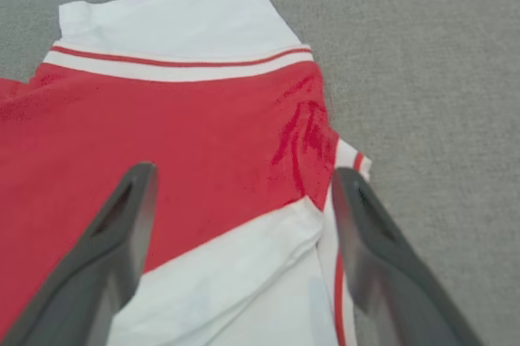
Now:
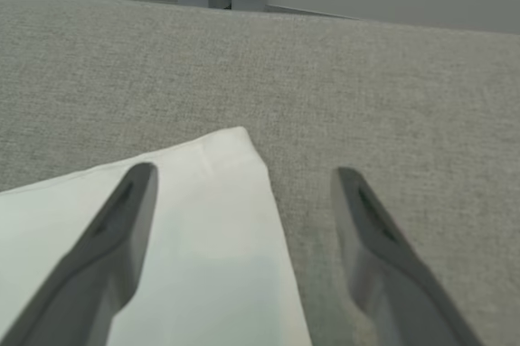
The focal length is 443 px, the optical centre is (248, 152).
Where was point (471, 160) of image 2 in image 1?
out of view
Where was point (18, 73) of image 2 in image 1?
out of view
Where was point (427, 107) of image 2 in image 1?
out of view
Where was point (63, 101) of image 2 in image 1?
out of view
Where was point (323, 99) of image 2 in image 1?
out of view
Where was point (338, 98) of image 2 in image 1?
out of view
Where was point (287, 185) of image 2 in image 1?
out of view
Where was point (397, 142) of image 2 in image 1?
out of view
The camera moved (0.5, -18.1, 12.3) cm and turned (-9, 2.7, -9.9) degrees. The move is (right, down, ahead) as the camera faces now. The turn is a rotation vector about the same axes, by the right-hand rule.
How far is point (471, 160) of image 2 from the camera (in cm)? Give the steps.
Match in image 1: out of view, so can't triangulate
Depth ≈ 16.3 cm
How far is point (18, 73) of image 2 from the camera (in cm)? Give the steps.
Match in image 1: out of view, so can't triangulate
Depth ≈ 19.3 cm
